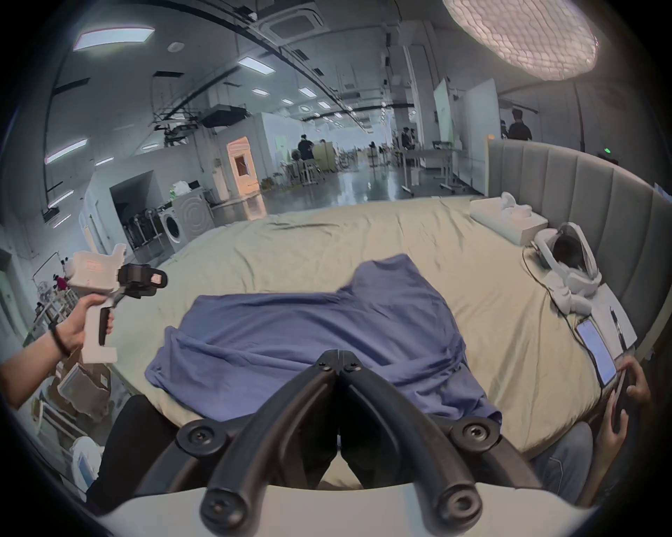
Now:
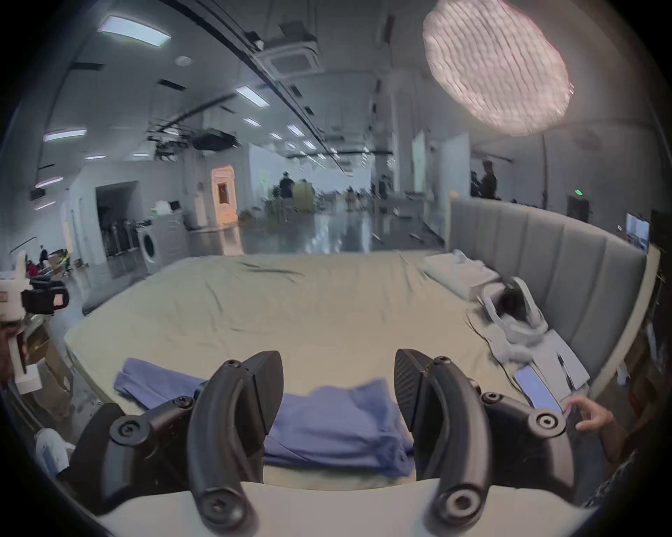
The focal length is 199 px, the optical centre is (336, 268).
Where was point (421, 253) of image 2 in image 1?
[462, 198]
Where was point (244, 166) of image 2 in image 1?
[259, 136]
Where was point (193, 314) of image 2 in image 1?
[222, 280]
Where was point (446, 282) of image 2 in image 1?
[496, 227]
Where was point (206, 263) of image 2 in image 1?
[233, 230]
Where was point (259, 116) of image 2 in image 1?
[266, 84]
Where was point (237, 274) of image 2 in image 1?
[266, 235]
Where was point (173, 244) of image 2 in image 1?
[197, 220]
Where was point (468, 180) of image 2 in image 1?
[498, 128]
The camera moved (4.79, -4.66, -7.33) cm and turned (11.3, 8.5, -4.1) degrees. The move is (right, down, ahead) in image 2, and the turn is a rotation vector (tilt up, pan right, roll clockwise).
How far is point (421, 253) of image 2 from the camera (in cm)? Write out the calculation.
In image 1: (462, 198)
Lens distortion: too large to triangulate
Depth by eye ~ 116.5 cm
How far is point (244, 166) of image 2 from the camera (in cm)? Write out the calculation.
In image 1: (259, 136)
Lens distortion: too large to triangulate
Depth by eye ~ 625.6 cm
